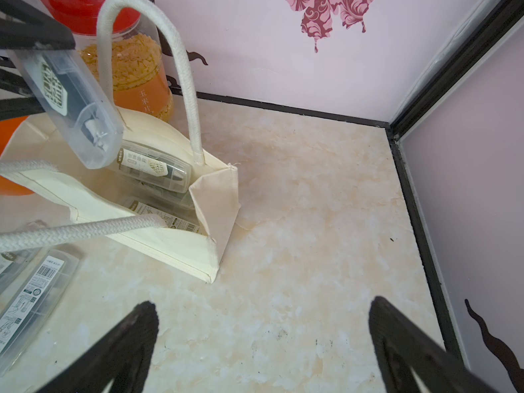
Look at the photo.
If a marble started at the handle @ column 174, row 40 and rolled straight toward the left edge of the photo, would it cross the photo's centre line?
no

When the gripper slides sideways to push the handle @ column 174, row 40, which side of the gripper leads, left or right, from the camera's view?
left

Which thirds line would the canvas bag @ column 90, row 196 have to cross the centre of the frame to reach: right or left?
right

